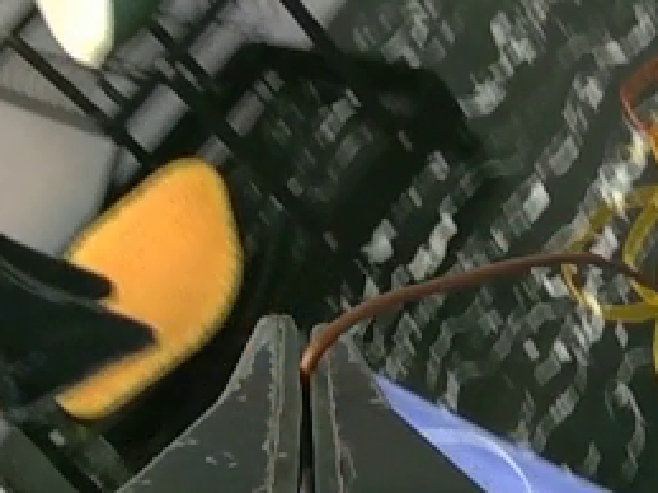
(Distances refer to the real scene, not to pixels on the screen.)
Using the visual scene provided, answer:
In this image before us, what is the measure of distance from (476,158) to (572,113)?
3.17 inches

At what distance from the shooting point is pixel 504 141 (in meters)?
0.77

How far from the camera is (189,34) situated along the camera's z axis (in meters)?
0.62

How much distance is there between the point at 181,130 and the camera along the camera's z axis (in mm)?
946

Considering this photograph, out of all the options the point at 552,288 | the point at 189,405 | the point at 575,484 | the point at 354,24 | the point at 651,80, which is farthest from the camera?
the point at 354,24

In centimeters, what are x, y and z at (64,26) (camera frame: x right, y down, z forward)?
(-20.7, -17.2, 77.2)

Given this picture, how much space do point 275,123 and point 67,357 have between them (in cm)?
49.2

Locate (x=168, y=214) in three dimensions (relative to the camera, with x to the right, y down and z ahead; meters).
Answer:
(-0.136, -0.027, 0.843)

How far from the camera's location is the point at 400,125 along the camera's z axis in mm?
756

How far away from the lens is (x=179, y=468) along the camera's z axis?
0.298ft

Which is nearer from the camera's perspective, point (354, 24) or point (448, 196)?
point (448, 196)

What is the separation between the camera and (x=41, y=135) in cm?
89.4

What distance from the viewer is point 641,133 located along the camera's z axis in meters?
0.70

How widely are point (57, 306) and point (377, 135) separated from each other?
1.396 feet

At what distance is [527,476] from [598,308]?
0.15 meters

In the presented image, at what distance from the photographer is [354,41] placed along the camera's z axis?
94.3 cm

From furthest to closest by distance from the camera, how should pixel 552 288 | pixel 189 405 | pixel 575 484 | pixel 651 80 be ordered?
1. pixel 189 405
2. pixel 651 80
3. pixel 552 288
4. pixel 575 484

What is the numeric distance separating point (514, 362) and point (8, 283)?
0.34 m

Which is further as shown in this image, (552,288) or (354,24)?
(354,24)

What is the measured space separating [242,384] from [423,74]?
667mm

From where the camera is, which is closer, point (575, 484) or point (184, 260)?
point (575, 484)

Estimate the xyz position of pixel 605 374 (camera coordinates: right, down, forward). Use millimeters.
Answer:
(170, 78, 615)

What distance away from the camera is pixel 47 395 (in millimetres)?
479
